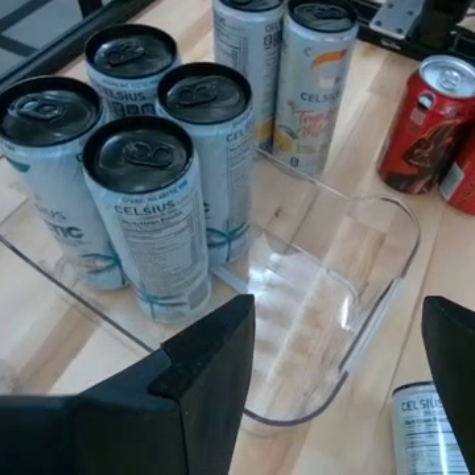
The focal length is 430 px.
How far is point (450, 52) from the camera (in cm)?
56.4
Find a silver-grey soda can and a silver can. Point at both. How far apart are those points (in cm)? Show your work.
Silver-grey soda can: at (139, 157), depth: about 21.5 cm
Silver can: at (319, 50), depth: about 31.8 cm
Offset across the image: about 13.9 cm
Depth offset = 31.8 - 21.5 = 10.3 cm
Total distance = sqrt(offset across the image^2 + depth offset^2) = sqrt(13.9^2 + 10.3^2) = 17.3 cm
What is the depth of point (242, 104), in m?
0.247
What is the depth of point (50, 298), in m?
0.333
